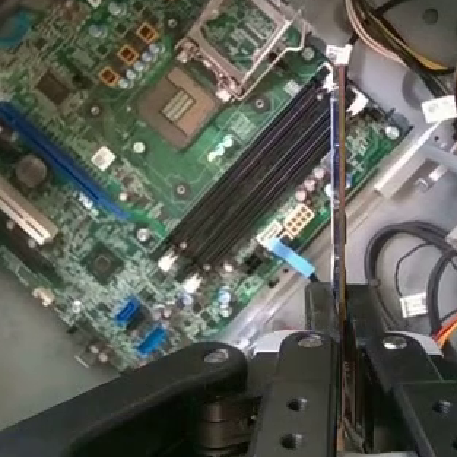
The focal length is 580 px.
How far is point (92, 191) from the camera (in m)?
0.37
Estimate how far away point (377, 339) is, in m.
0.12
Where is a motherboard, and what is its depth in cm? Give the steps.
Position in the image: (133, 149)
Endpoints: (25, 285), (287, 8)
Span in the image = √((287 - 25)² + (285 - 8)²) = 381 px
Physical span ≈ 24.8 cm
Distance from the camera = focal length × physical span / span in the image = 580 × 24.8 / 381 = 37.8 cm
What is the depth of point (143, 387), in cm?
9.8
